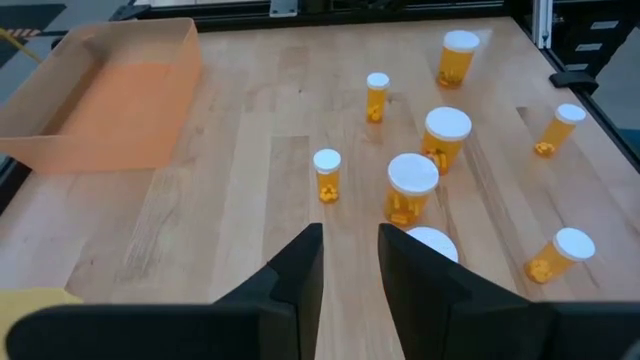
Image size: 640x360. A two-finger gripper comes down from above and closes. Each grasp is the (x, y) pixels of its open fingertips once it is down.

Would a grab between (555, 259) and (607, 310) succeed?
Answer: No

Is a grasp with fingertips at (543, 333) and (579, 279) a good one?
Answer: No

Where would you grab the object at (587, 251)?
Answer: [[531, 237], [581, 281]]

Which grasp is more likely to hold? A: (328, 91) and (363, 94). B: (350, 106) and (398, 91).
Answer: B

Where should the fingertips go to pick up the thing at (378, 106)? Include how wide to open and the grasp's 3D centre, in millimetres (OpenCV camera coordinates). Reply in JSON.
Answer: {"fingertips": [[358, 98], [394, 101]], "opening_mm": 46, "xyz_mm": [68, -105, 407]}

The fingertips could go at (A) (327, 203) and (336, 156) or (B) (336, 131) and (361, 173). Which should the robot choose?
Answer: A

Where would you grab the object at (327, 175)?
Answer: [[305, 179], [351, 177]]

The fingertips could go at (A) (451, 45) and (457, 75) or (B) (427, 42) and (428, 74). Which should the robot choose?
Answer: A

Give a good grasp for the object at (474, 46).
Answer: [[434, 46], [479, 74]]

